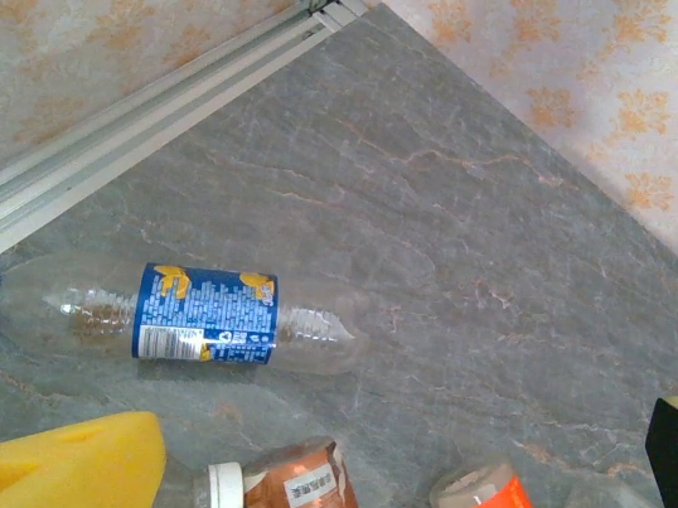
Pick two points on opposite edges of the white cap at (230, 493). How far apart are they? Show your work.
True span ≈ 1.7 cm
Endpoints: (209, 495), (243, 493)
Apparent span = sqrt((243 - 209)^2 + (495 - 493)^2) = 34 px
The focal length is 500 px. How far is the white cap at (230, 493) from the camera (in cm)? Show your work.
Depth = focal length * true span / apparent span = 500 * 1.7 / 34 = 25.0 cm
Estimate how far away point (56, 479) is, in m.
0.069
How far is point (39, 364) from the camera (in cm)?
28.9
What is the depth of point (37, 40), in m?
0.328
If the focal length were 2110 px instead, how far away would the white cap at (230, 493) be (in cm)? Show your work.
Depth = focal length * true span / apparent span = 2110 * 1.7 / 34 = 105.5 cm
